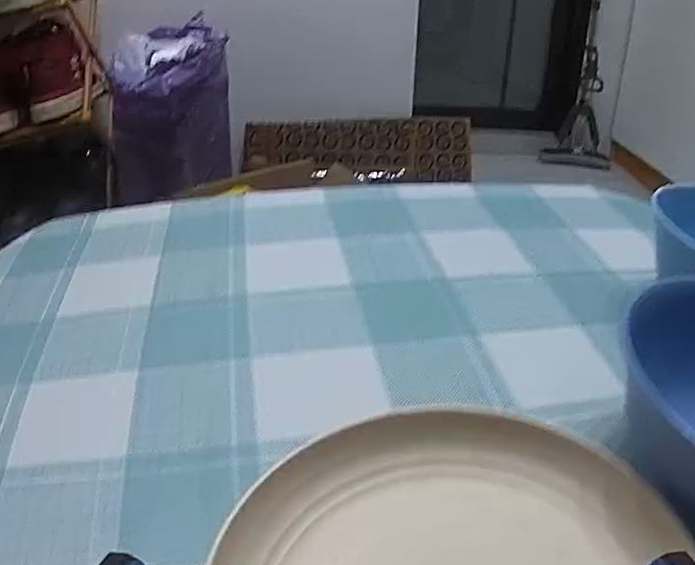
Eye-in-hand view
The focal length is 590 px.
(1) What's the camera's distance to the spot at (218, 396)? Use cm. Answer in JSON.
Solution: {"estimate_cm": 33.5}
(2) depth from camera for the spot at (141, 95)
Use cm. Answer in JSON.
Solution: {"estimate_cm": 84.4}
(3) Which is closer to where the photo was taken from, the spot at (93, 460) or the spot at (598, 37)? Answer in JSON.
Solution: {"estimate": "spot at (93, 460)"}
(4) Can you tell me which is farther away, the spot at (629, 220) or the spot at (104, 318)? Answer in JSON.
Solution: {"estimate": "spot at (629, 220)"}
